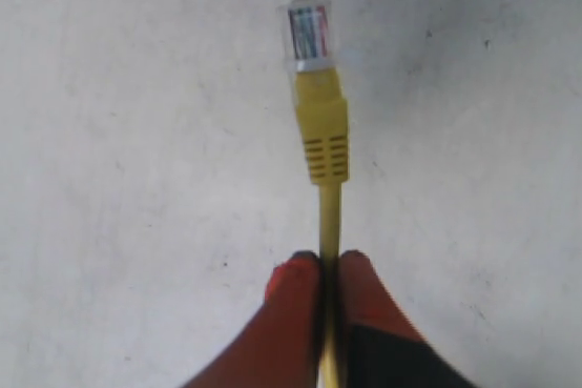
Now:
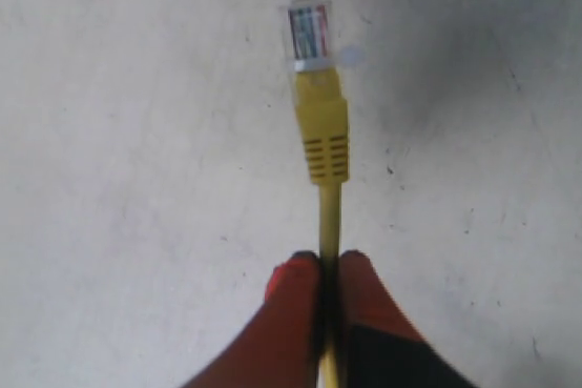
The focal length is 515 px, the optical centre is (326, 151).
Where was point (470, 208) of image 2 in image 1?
hidden
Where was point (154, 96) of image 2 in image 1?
[33, 236]
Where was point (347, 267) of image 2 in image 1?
on the gripper
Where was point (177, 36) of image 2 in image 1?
[45, 176]
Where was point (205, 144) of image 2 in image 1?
[90, 275]
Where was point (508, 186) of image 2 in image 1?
[387, 270]
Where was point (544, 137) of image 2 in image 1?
[411, 219]
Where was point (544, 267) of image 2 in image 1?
[435, 341]
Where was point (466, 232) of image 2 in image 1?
hidden
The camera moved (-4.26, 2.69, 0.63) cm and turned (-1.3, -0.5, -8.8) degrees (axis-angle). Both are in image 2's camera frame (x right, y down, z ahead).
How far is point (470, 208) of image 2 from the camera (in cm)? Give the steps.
In image 1: hidden, so can't triangulate
Depth: about 16.7 cm
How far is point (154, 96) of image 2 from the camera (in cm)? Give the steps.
In image 1: (33, 236)
Lens distortion: small
Without the rotation = (33, 236) rotated by (1.3, 0.5, 8.8) degrees = (31, 179)
Disparity in x = 31 - 154 = -123 px
Pixels from centre = 31 - 326 = -295 px
Depth = (focal length * move right - pixels from centre * move ahead) / disparity = (515 * (-4.26) - (-295) * 0.63) / (-123) = (-2193.9 - (-185.85)) / (-123) = -2008.05 / (-123) = 16.3 cm
